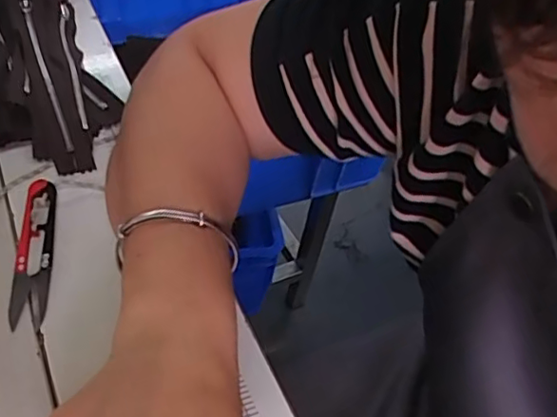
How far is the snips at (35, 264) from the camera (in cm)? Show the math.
Edge pixels: (35, 180), (14, 330)
Physical span ≈ 9.0 cm
Apparent span = √((35 − 14)² + (330 − 180)²) = 151 px
Focal length ≈ 590 px
Distance from the camera = focal length × physical span / apparent span = 590 × 9.0 / 151 = 35.2 cm
